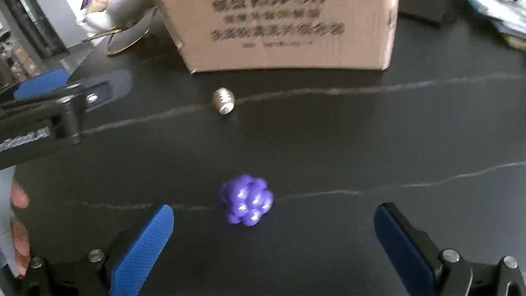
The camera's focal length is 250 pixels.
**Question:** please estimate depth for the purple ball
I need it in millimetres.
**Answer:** 165 mm, roughly.

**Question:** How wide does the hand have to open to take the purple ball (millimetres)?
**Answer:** About 35 mm, judging by the image.

